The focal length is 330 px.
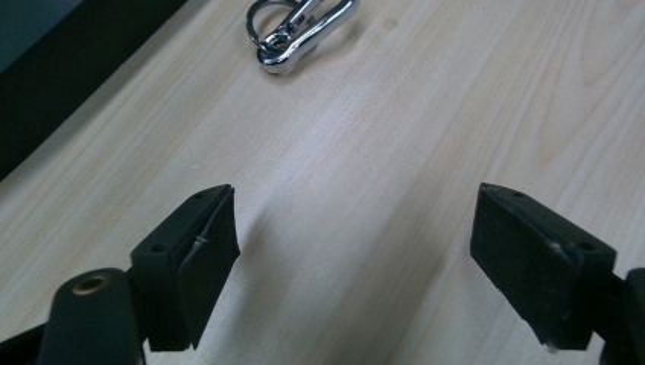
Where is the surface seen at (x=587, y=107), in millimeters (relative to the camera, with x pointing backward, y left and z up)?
(-131, -106, 30)

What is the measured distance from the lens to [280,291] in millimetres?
113

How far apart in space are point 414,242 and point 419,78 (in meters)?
0.067

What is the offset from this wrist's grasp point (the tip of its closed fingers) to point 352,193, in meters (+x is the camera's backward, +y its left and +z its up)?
(-0.009, -0.001, 0.003)

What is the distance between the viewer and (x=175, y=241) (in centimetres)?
6.6

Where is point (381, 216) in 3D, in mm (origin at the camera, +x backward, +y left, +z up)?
(-120, -21, -12)

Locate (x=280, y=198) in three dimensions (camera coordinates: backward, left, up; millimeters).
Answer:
(-122, 15, -6)

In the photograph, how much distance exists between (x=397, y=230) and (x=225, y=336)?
0.069m

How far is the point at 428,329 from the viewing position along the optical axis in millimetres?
109

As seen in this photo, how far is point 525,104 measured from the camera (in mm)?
132

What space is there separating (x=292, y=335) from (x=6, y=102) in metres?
0.123

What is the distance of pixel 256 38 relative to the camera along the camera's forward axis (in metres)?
0.131

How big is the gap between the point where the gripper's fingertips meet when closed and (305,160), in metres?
0.026

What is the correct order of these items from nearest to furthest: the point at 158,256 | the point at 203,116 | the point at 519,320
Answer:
the point at 158,256 < the point at 519,320 < the point at 203,116

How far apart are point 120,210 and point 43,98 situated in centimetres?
4.9

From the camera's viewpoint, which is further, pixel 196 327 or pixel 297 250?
pixel 297 250

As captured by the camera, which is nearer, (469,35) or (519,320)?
(519,320)

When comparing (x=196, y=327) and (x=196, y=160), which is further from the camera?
(x=196, y=160)

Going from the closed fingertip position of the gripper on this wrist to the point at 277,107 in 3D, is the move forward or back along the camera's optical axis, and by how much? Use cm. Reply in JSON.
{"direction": "forward", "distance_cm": 1.9}

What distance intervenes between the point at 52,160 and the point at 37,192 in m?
0.013

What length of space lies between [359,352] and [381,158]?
6.8 cm

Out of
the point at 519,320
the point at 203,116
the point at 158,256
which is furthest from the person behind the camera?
the point at 203,116

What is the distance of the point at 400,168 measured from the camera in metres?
0.125

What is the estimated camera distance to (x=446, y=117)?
13.0 centimetres

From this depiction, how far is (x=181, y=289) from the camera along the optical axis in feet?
0.208

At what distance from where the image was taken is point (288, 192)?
122 mm

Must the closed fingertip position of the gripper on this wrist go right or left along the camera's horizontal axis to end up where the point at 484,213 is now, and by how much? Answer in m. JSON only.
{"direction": "right", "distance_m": 0.033}
